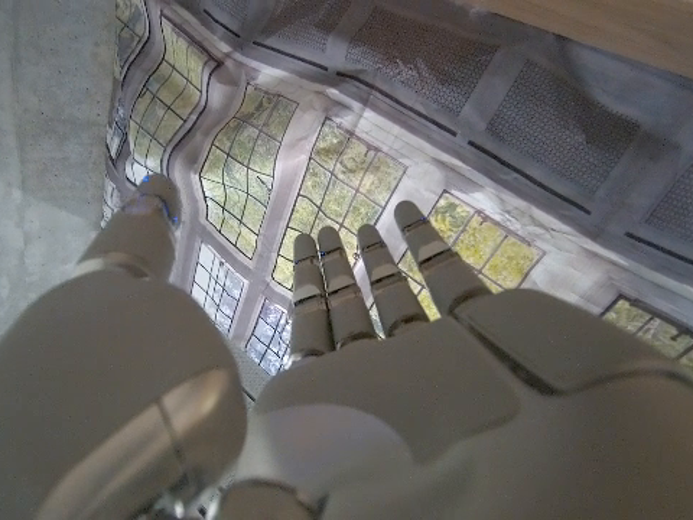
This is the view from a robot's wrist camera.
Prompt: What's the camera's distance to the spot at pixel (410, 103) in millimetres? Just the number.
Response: 511

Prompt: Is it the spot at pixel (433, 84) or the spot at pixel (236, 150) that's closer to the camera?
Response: spot at pixel (433, 84)

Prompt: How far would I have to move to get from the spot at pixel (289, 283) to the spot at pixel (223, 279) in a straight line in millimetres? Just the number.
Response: 216

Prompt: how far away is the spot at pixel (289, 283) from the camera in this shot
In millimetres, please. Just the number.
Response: 713

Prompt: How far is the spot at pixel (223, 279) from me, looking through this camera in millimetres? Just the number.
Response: 807

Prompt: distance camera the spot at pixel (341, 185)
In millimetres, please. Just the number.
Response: 569

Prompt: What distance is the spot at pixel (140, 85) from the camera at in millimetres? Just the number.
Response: 739

